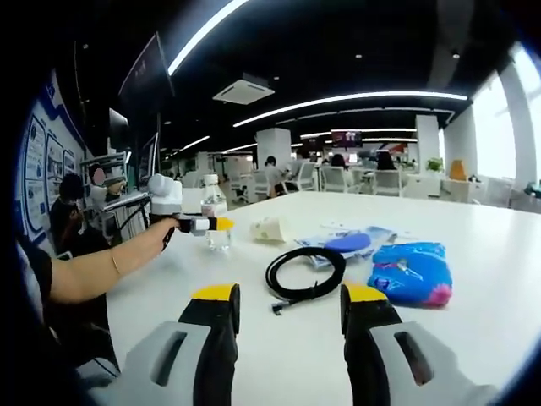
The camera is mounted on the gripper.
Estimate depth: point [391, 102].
roughly 3.459 metres
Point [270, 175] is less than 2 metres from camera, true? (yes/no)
no
